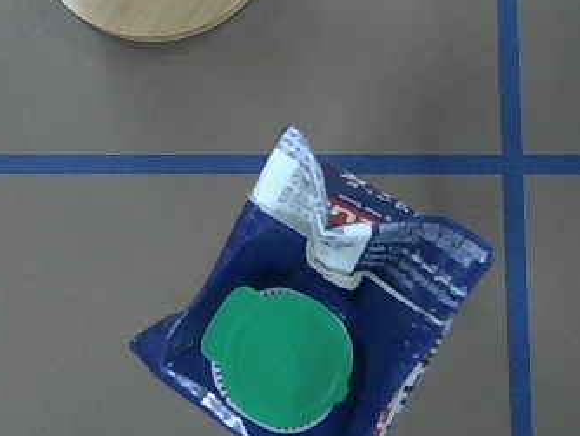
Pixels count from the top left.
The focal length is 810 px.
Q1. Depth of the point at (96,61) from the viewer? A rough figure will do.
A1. Around 40cm.

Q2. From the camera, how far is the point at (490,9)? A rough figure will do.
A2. It's 39cm away.

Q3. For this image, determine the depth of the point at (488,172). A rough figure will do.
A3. It's about 38cm away.

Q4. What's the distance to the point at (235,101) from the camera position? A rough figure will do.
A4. About 39cm.

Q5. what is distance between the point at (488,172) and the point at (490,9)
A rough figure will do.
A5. Straight line: 8cm.

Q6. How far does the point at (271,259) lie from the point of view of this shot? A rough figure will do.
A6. The depth is 20cm.

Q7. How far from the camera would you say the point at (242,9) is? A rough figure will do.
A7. I'd estimate 40cm.

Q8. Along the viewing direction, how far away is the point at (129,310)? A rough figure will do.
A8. 39cm or so.

